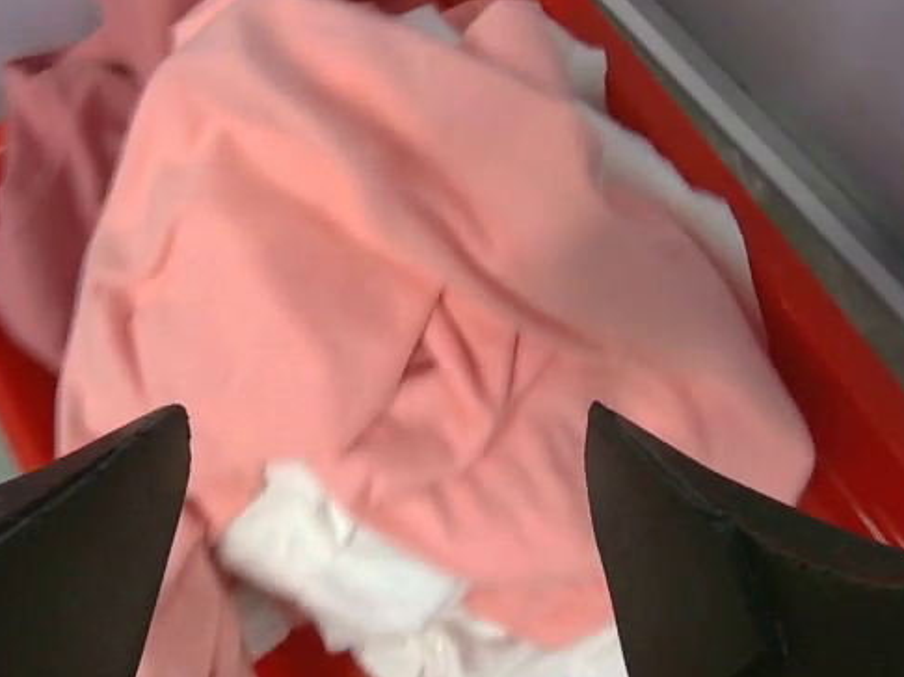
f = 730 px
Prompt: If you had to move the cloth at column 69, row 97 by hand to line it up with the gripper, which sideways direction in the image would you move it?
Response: right

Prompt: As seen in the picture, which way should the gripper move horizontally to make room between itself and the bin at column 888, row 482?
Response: left

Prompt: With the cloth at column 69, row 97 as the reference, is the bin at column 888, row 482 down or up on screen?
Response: down

